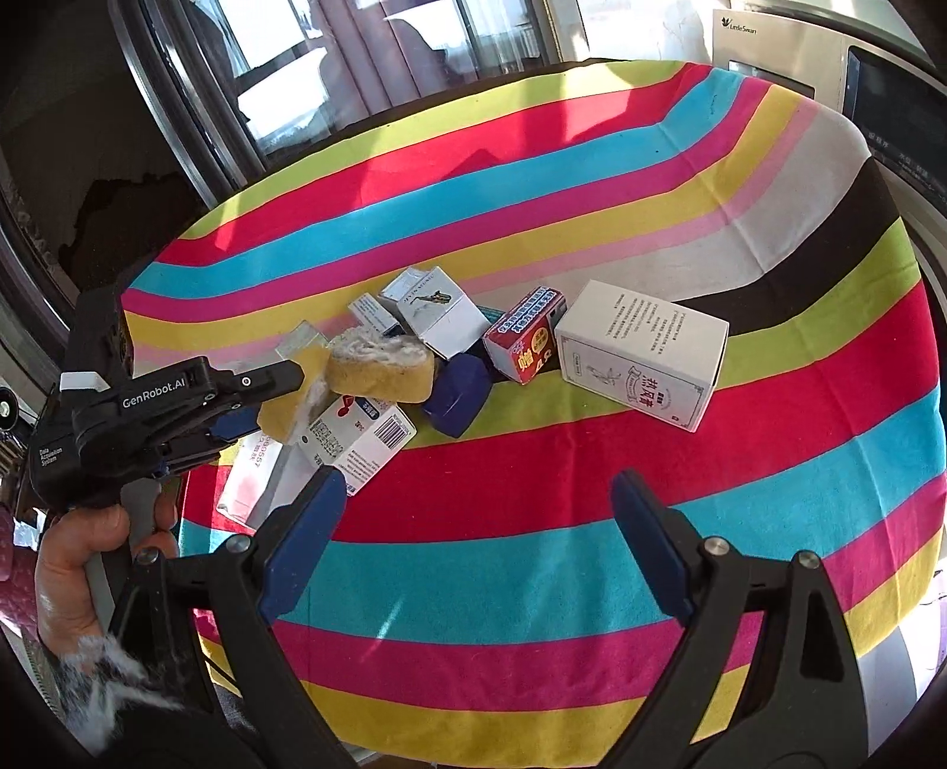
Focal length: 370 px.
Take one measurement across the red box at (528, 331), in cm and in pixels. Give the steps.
True size ≈ 4.3 cm
Opposite edges: (509, 310), (551, 355)
Apparent size = √((551 - 509)² + (355 - 310)²) = 62 px
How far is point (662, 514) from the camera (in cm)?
8.0
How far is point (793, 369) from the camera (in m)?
0.190
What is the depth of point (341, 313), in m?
0.371
